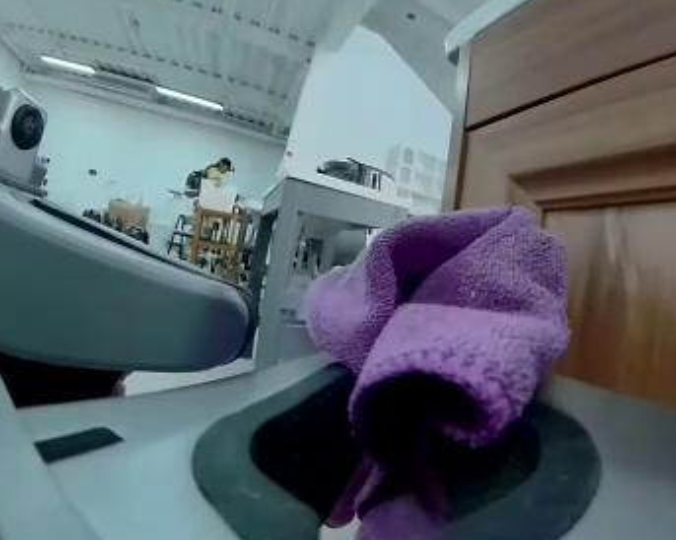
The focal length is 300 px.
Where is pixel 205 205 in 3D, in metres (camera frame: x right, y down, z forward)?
(-0.889, -0.396, 1.932)

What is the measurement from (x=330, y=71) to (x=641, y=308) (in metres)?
3.653

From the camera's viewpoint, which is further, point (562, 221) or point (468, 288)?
point (562, 221)

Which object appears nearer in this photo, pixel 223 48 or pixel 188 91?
pixel 223 48

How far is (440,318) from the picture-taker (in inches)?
3.03

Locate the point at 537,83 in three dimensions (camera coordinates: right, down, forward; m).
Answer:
(0.093, -0.086, 0.102)

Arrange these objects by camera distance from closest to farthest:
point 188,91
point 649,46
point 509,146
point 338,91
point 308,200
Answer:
point 649,46, point 509,146, point 308,200, point 338,91, point 188,91

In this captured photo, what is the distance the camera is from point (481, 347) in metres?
0.062

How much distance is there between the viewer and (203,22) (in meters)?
2.588

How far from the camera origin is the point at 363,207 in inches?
33.87

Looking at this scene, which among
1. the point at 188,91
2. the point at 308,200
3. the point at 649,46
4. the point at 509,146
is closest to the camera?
the point at 649,46

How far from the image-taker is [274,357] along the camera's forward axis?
87.4 cm

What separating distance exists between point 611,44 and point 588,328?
0.116 meters

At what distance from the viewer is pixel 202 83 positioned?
162.31 inches

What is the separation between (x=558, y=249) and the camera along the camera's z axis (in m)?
0.074

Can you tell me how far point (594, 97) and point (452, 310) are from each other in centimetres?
10.3

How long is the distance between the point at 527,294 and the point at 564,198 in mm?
63

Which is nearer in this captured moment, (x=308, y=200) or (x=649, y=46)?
(x=649, y=46)

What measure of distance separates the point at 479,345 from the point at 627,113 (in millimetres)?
100

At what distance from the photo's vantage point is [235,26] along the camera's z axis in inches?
105.52

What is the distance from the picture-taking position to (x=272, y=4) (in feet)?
7.742

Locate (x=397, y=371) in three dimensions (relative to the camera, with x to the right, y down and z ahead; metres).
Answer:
(0.014, 0.025, 0.072)

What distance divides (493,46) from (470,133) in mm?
57
